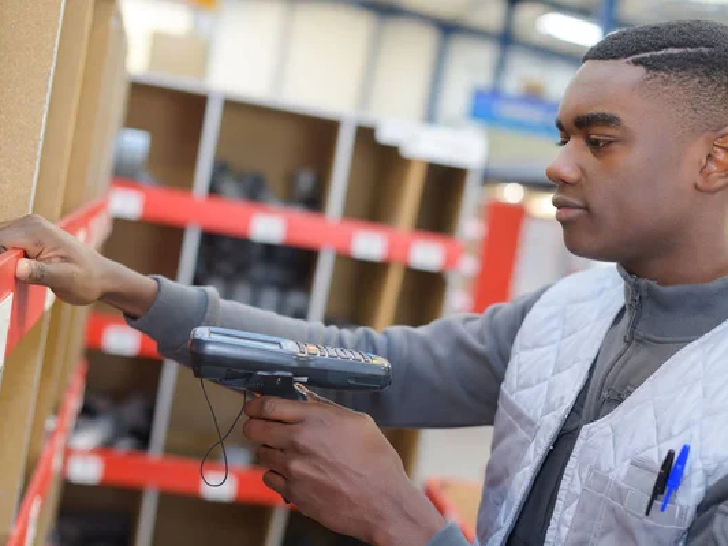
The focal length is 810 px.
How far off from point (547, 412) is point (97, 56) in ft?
3.44

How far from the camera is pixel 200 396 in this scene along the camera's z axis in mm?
3761

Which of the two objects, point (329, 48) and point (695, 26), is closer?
point (695, 26)

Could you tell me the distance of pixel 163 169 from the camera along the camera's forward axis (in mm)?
3652

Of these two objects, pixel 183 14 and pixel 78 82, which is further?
pixel 183 14

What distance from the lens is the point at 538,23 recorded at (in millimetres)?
13518

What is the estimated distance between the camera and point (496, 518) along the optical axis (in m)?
1.40

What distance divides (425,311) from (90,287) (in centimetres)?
258

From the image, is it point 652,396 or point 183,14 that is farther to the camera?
point 183,14

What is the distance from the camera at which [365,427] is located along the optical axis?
1.15 metres

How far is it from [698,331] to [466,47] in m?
14.4

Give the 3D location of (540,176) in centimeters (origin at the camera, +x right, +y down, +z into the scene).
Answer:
(116, -63, 531)

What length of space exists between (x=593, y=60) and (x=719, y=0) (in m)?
7.12

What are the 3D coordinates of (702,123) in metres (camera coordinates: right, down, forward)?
(0.52, -0.23, 1.24)

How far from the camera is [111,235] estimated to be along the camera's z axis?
362 centimetres

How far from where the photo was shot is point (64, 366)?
208cm

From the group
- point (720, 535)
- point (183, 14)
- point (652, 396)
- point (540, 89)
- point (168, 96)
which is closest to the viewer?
point (720, 535)

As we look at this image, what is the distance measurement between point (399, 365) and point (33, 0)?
98cm

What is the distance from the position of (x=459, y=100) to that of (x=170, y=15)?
548cm

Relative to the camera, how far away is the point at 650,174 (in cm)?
124

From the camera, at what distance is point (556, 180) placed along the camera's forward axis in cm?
131

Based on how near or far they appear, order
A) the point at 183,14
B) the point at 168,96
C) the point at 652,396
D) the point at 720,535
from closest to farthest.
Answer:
1. the point at 720,535
2. the point at 652,396
3. the point at 168,96
4. the point at 183,14

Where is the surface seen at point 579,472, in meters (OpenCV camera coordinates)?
(0.33, 0.31, 1.24)
